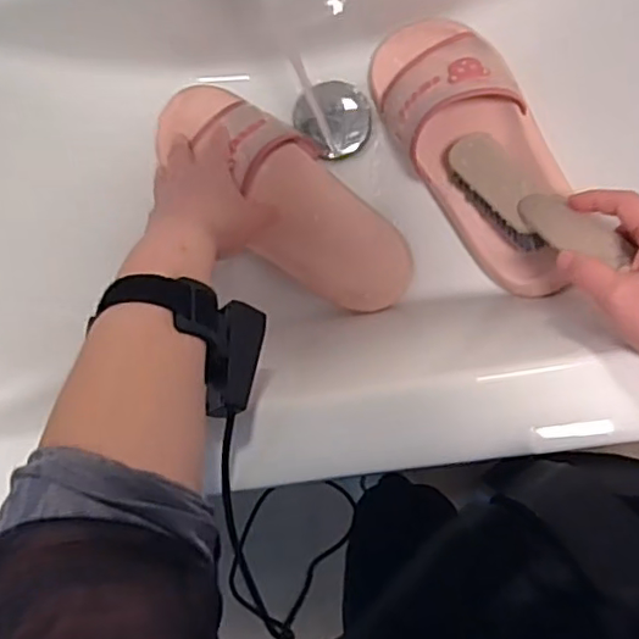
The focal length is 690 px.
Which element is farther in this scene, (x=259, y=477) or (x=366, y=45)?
(x=366, y=45)

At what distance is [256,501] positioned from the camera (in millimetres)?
812

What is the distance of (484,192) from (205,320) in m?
0.243

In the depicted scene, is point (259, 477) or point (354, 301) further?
point (354, 301)

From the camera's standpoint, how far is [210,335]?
0.388 m

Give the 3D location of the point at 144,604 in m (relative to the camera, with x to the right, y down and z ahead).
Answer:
(-0.065, 0.106, 0.260)

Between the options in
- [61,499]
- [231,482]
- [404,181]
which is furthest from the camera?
[404,181]

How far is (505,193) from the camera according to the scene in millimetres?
499

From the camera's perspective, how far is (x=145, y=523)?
0.957 ft

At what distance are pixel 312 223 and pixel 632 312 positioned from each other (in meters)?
0.273

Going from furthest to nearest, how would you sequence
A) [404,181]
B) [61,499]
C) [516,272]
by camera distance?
[404,181], [516,272], [61,499]

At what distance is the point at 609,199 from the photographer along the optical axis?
1.383ft

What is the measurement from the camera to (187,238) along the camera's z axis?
1.340 ft

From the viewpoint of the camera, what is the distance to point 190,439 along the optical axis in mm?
356

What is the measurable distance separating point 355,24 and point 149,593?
53.4cm

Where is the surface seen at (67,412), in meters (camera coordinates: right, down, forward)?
(-0.119, 0.044, 0.331)

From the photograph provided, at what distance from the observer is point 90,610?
0.817 feet

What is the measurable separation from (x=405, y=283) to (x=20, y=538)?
0.379 meters

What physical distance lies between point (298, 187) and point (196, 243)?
0.603 feet

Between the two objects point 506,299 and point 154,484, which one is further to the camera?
point 506,299

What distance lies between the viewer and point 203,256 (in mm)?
416

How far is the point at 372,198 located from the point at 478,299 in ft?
0.442

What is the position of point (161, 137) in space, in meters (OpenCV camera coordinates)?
(-0.136, -0.158, 0.600)
